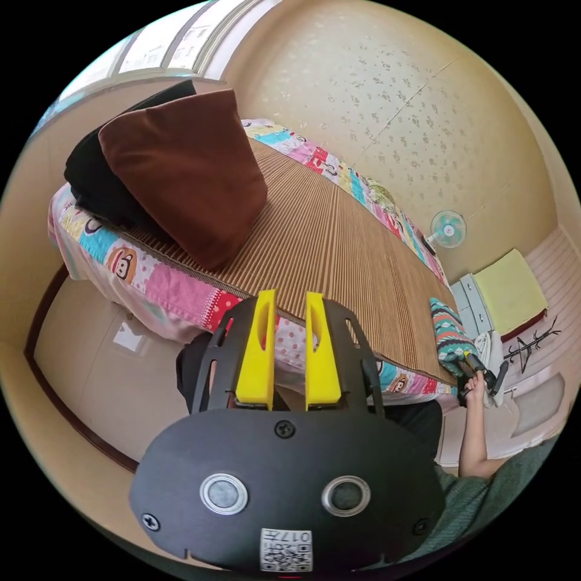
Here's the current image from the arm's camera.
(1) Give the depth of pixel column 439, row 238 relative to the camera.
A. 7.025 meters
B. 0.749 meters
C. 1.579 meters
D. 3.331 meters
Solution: C. 1.579 meters
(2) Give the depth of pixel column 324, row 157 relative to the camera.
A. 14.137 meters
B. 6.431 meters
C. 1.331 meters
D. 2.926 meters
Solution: C. 1.331 meters
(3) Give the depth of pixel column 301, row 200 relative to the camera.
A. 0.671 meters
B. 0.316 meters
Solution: A. 0.671 meters
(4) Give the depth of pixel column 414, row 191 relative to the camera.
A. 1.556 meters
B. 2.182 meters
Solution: A. 1.556 meters
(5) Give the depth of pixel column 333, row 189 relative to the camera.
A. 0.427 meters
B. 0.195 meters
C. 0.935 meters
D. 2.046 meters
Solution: C. 0.935 meters
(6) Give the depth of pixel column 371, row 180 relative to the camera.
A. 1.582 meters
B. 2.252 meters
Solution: A. 1.582 meters
